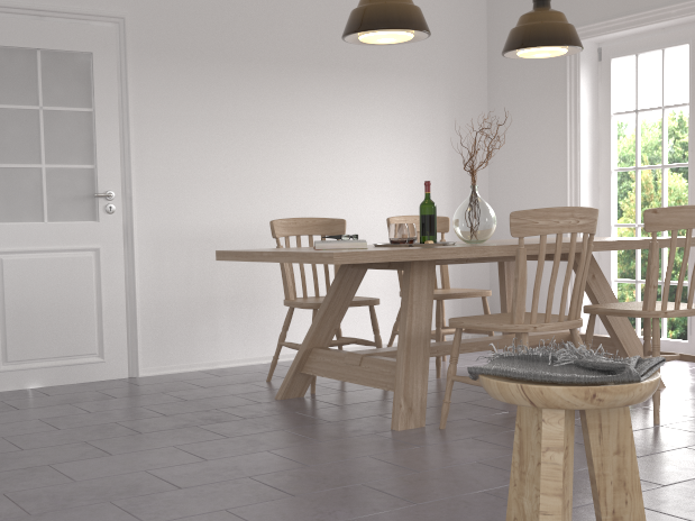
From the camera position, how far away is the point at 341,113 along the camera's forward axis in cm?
652

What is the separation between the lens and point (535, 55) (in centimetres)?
523

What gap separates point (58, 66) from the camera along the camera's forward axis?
17.9ft

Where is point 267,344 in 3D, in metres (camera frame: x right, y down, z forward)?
(-0.50, 0.53, 6.23)

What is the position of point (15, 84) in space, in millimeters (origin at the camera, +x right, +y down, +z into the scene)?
(-1794, -949, 5325)

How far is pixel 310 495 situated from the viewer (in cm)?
313

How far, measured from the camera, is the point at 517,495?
102 inches

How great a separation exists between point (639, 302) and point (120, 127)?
117 inches

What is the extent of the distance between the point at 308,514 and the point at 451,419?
1.52 metres

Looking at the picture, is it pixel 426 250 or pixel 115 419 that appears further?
pixel 115 419

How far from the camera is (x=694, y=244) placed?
5174 millimetres

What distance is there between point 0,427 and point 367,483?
1.90m

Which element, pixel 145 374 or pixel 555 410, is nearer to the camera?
pixel 555 410

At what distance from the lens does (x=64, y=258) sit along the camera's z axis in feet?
17.9

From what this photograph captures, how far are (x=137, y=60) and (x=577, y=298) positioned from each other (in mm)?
3024

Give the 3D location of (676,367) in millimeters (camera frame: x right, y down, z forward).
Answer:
(1860, 610, 5734)

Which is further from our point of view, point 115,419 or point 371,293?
point 371,293

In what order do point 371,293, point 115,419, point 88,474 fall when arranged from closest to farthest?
1. point 88,474
2. point 115,419
3. point 371,293

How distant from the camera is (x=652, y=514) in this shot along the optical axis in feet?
9.48

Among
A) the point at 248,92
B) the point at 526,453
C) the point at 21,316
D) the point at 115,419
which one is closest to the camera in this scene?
the point at 526,453

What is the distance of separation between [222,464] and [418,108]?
3.88 metres

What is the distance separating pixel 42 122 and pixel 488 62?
3.30 metres

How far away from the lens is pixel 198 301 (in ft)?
19.5
